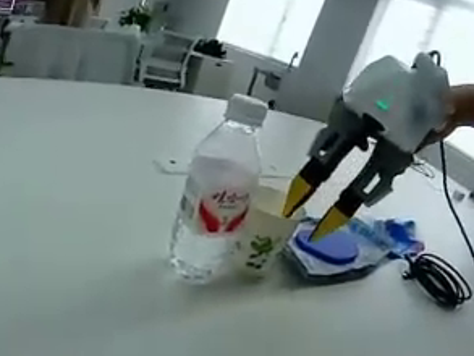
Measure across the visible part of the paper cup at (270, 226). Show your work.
Actual span ≈ 10.2 cm
Endpoints: (250, 276), (285, 191)
Span in the image = √((285 - 250)² + (276 - 191)²) = 92 px
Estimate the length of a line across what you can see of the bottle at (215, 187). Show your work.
Actual span ≈ 5.7 cm
Endpoints: (186, 179), (252, 198)
Span in the image = √((252 - 186)² + (198 - 179)²) = 69 px
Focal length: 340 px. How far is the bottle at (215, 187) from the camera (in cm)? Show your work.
Distance = focal length · actual span / span in the image = 340 · 5.7 / 69 = 28.1 cm
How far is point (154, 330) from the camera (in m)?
0.257
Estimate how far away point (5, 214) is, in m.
0.297
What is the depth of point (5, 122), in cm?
47.5
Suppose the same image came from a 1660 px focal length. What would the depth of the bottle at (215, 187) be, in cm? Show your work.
Distance = focal length · actual span / span in the image = 1660 · 5.7 / 69 = 137.1 cm
